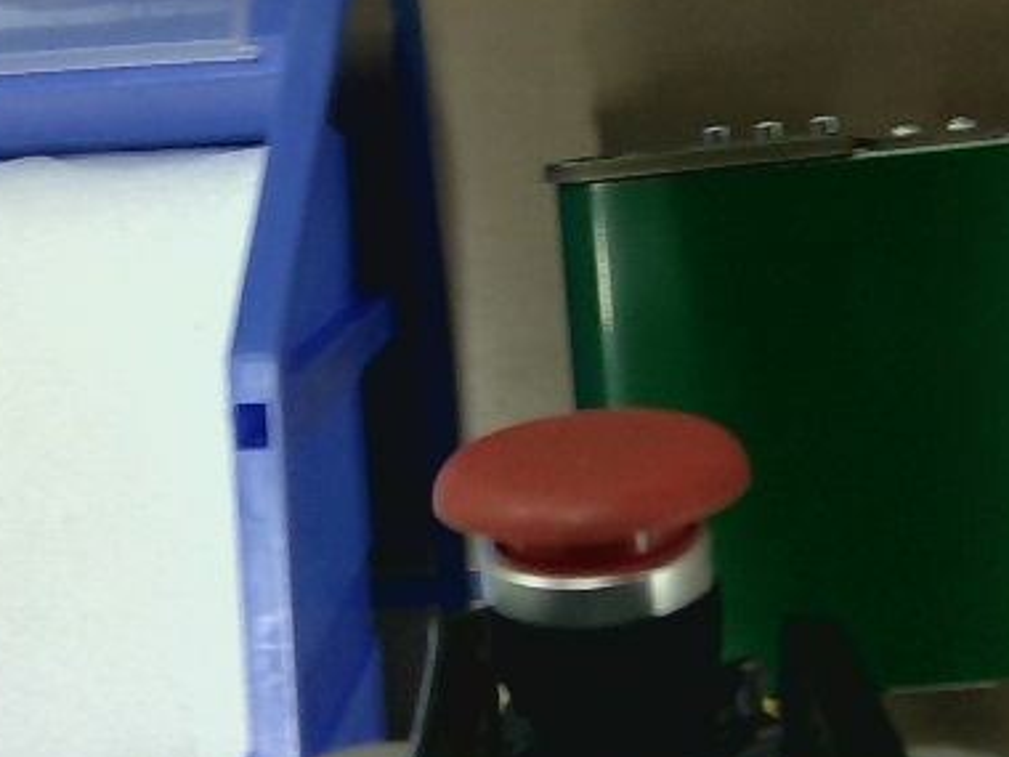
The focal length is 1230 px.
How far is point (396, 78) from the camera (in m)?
0.397
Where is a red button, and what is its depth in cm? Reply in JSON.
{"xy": [593, 492], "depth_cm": 14.7}
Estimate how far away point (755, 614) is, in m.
0.344
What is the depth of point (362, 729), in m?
0.385
